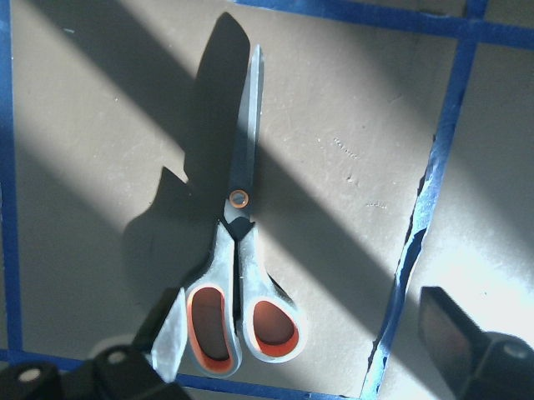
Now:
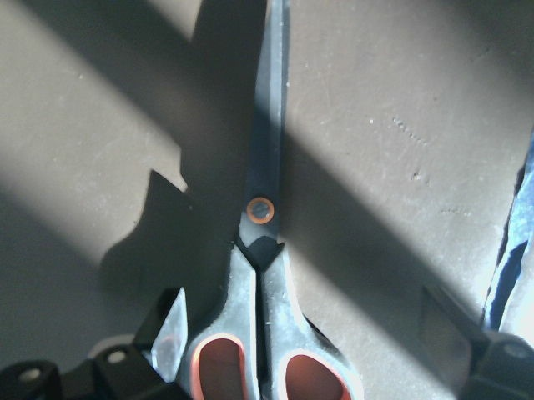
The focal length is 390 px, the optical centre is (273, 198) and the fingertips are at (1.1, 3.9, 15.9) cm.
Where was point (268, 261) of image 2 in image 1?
[243, 234]
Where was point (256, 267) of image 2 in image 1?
[234, 238]
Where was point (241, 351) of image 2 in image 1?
[222, 296]
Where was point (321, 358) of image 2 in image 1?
[278, 304]
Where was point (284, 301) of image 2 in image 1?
[253, 262]
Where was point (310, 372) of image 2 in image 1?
[271, 313]
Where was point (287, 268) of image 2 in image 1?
[256, 240]
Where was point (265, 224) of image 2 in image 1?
[242, 208]
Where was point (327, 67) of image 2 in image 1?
[289, 101]
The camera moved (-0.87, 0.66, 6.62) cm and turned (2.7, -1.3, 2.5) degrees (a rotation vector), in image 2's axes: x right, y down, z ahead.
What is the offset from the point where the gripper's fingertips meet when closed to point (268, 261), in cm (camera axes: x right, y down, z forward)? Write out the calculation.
Same point in image 1: (243, 234)
Lens distortion: small
With the camera's turn undone = (243, 234) rotated by (-2.7, 1.3, -2.5) degrees = (254, 254)
Disparity in x = 254 - 268 = -14 px
Pixels from centre = 254 - 273 = -19 px
Depth = (focal length * move right - pixels from centre * move ahead) / disparity = (390 * (-0.87) - (-19) * 6.62) / (-14) = (-339.3 - (-125.78)) / (-14) = -213.52 / (-14) = 15.3 cm
Right of the camera = (x - centre x) * depth / focal length = (268 - 273) * 15.3 / 390 = -0.2 cm
Down from the camera = (y - centre y) * depth / focal length = (261 - 198) * 15.3 / 390 = 2.5 cm
From the fingertips = (right, down, depth) - fingertips = (-0.2, 2.5, 15.3) - (1.1, 3.9, 15.9) = (-1.3, -1.4, -0.6) cm
Between the fingers? maybe
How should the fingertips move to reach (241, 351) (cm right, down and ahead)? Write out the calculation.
Same point in image 1: (222, 296)
Lens distortion: small
With the camera's turn undone = (222, 296) rotated by (-2.7, 1.3, -2.5) degrees = (235, 317)
Disparity in y = 317 - 351 = -34 px
Pixels from centre = 317 - 198 = 119 px
Depth = (focal length * move down - pixels from centre * move ahead) / disparity = (390 * 0.66 - 119 * 6.62) / (-34) = (257.4 - 787.78) / (-34) = -530.38 / (-34) = 15.6 cm
Right of the camera = (x - centre x) * depth / focal length = (241 - 273) * 15.6 / 390 = -1.3 cm
Down from the camera = (y - centre y) * depth / focal length = (351 - 198) * 15.6 / 390 = 6.1 cm
From the fingertips = (right, down, depth) - fingertips = (-1.3, 6.1, 15.6) - (1.1, 3.9, 15.9) = (-2.4, 2.2, -0.3) cm
Between the fingers? no
